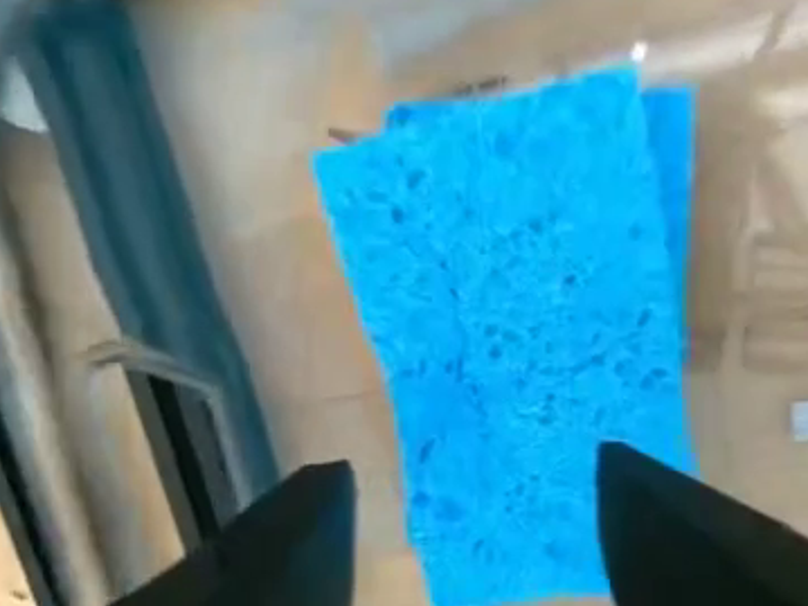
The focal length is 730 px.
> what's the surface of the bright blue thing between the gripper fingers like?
dotted with small dark pores
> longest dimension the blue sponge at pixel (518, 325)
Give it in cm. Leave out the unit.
10.2
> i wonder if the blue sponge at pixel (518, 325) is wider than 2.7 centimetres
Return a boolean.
true
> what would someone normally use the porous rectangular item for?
wiping and cleaning surfaces
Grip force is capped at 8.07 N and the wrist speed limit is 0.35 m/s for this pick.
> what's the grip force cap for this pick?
The grip force is capped at 8.07 N.
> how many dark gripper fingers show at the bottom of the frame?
two
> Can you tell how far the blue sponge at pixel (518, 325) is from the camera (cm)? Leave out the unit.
14.2
